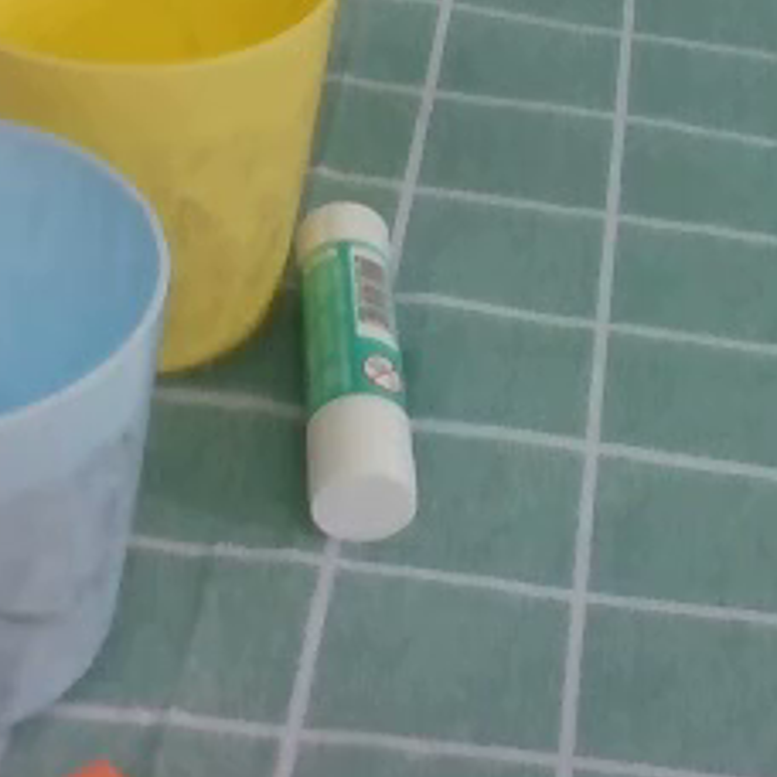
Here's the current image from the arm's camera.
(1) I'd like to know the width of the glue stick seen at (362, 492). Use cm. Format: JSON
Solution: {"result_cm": 2}
